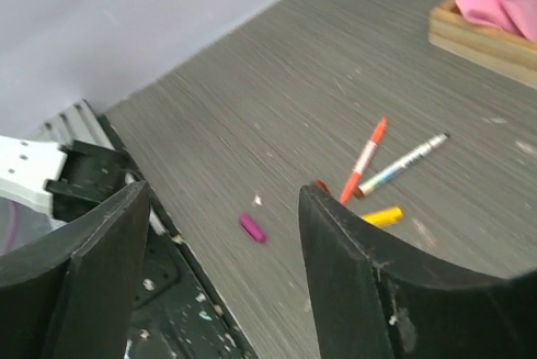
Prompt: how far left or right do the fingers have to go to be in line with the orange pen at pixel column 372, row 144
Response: Looks like 17.6 cm to the right.

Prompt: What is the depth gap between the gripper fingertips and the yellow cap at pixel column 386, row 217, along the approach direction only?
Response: Around 14.8 cm to go.

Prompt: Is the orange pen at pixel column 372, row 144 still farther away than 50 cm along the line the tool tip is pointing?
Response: no

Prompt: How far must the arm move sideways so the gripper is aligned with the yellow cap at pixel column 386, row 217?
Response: That's 16.9 cm to the right.

